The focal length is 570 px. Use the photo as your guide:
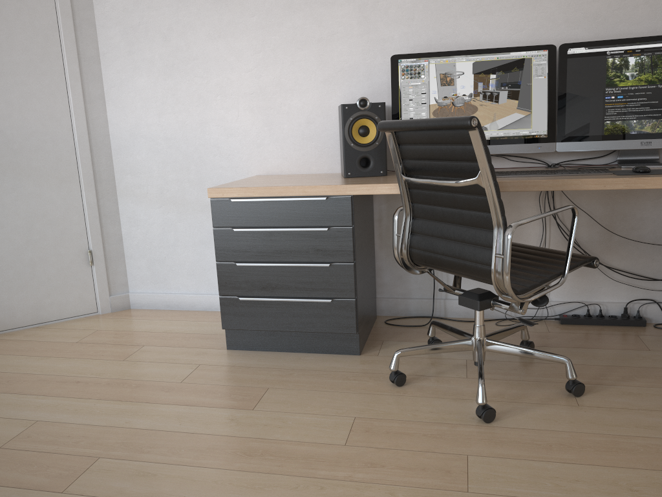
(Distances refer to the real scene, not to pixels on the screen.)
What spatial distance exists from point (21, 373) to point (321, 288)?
4.44 ft

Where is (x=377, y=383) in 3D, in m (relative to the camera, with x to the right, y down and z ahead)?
(0.18, 0.52, 2.22)

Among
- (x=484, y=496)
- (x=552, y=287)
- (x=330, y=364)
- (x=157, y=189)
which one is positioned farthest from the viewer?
(x=157, y=189)

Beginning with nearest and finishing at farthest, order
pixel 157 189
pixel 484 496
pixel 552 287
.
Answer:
1. pixel 484 496
2. pixel 552 287
3. pixel 157 189

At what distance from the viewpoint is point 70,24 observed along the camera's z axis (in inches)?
116

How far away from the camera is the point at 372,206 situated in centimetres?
281

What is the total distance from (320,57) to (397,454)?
6.26 feet

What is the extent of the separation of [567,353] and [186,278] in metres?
2.01

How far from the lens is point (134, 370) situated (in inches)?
96.8

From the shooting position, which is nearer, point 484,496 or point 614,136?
point 484,496

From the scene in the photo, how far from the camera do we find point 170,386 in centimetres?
229

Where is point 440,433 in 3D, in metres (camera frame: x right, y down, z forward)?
(0.35, 0.59, 1.85)

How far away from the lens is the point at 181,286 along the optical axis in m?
3.25

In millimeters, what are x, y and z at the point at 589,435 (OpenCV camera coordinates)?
(808, 584, 1790)

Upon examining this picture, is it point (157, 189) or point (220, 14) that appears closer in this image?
point (220, 14)

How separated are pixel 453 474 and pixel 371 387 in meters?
0.60

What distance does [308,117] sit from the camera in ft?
9.47

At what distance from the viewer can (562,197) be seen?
8.86 ft

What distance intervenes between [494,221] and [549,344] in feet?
3.21

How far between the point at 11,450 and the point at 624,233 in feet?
8.67

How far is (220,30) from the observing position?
2891 mm

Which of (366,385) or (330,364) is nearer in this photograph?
(366,385)

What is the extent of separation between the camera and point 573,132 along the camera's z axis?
8.20ft
